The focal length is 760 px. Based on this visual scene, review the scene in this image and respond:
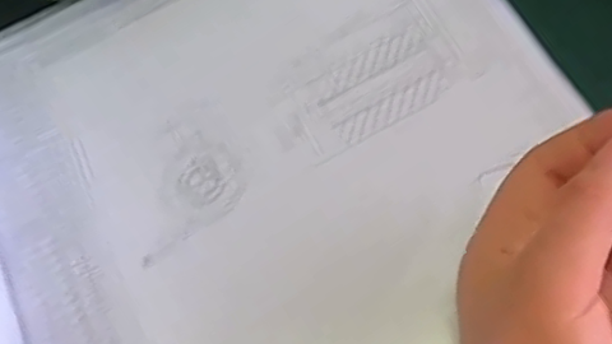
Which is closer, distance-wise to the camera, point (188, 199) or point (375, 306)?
point (375, 306)

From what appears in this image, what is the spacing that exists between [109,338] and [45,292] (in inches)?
1.14

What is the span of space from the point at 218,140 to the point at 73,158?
5.8cm

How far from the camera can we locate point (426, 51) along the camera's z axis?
29.7 cm

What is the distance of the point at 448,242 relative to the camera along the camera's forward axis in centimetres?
26.9

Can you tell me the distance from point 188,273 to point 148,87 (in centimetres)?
8.1

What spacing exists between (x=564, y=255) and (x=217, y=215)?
5.44 inches

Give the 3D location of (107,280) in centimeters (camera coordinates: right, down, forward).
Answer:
(-7.0, 3.8, 28.6)

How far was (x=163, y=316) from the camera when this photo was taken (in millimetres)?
278

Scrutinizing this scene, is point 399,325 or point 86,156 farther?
point 86,156

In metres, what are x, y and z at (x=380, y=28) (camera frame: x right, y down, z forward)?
(0.030, -0.058, 0.305)

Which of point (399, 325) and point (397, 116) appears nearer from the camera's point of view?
point (399, 325)

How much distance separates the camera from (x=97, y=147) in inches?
12.18

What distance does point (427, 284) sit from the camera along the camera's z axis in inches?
10.41

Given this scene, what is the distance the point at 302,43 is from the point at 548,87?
10.0 centimetres

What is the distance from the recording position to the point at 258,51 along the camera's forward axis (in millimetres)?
312

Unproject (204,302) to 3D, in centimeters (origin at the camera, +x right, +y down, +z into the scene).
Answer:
(-3.5, 4.6, 27.8)

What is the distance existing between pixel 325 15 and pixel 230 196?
8.5 cm

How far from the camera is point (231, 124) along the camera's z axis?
30.3cm

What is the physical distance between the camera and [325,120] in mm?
296

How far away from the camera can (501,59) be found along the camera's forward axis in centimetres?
28.8
